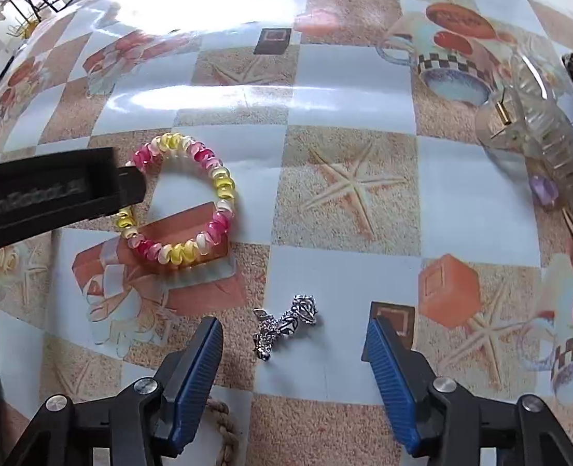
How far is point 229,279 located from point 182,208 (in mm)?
43

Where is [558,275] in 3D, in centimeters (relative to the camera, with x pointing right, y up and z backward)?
(13.5, -2.0, -11.5)

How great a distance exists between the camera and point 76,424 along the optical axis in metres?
0.06

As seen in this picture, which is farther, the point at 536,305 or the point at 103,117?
the point at 103,117

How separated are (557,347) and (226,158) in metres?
0.19

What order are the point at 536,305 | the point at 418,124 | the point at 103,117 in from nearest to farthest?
the point at 536,305 → the point at 418,124 → the point at 103,117

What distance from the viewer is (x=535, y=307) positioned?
113 mm

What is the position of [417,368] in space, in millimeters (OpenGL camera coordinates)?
(39, -40, -83)

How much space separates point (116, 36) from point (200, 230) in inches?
8.14

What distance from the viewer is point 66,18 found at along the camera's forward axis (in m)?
0.25

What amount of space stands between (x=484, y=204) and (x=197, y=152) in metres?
0.14

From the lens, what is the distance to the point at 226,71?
0.570 feet

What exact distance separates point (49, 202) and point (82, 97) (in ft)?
0.60

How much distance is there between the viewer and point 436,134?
0.14m

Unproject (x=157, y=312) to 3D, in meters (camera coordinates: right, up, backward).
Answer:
(-0.060, -0.036, -0.137)

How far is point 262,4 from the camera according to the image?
7.37 inches

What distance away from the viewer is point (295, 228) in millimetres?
140

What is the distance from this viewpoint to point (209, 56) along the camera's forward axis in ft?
0.59

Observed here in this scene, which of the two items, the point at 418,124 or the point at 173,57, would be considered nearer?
the point at 418,124

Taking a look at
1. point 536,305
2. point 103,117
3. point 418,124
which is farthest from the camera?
point 103,117

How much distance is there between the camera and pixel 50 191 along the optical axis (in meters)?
0.07

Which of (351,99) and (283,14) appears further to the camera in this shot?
(283,14)

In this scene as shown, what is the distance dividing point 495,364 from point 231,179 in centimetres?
14.8
